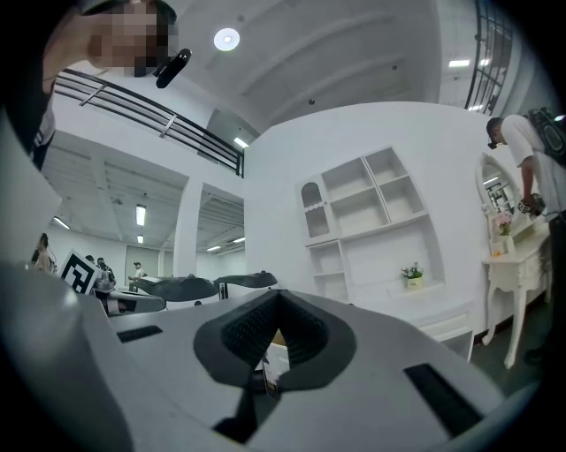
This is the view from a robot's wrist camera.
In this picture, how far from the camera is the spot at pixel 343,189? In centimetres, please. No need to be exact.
~130 cm
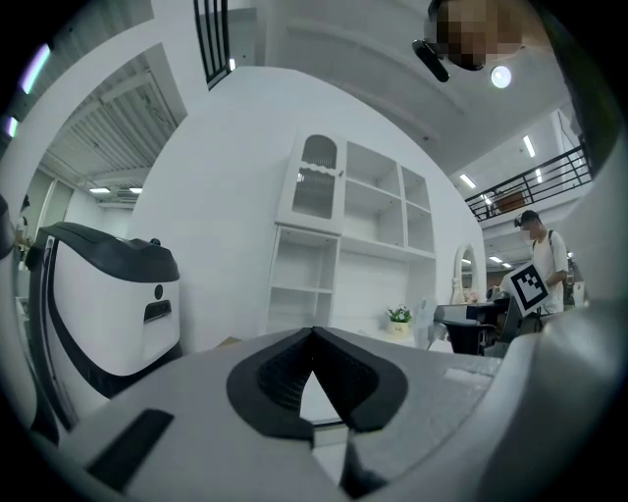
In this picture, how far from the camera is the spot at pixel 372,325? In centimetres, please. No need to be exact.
~89 cm
